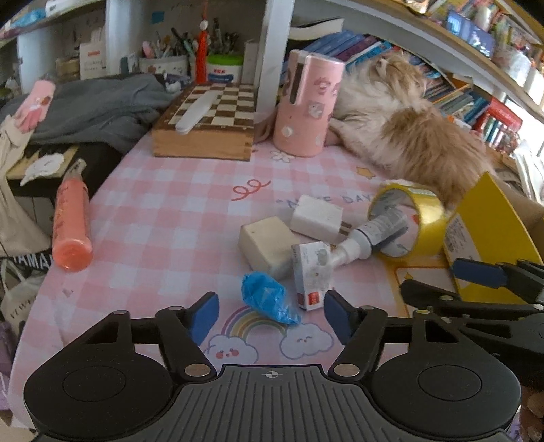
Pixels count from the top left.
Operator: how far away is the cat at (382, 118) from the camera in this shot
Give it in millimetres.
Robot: 394 mm
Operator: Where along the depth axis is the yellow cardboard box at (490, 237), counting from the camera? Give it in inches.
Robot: 8.0 in
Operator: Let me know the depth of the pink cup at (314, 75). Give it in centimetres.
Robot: 29.2 cm
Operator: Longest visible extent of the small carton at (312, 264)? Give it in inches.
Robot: 2.1 in
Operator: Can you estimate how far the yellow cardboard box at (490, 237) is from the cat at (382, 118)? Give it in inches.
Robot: 11.3 in
